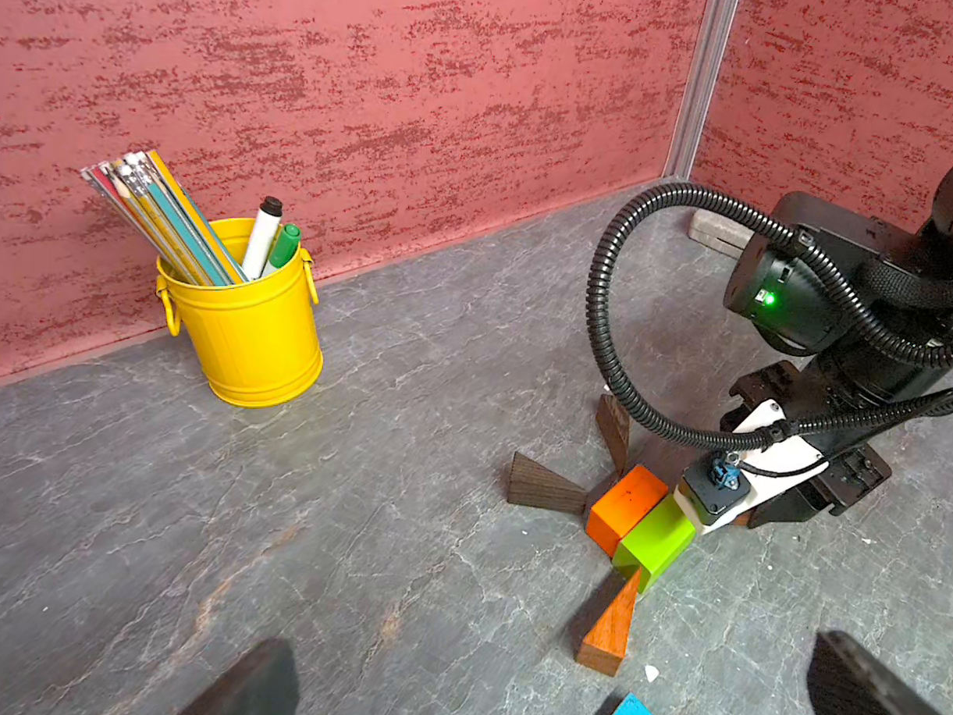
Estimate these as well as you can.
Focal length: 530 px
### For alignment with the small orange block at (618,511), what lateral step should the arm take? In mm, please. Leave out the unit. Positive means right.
+48

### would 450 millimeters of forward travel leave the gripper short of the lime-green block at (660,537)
no

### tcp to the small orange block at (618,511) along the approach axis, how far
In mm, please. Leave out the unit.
234

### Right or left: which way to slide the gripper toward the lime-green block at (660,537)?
right

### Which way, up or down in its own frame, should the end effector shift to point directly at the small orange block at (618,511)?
down

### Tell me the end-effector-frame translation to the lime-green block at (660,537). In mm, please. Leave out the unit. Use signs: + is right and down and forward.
(+76, +183, +218)

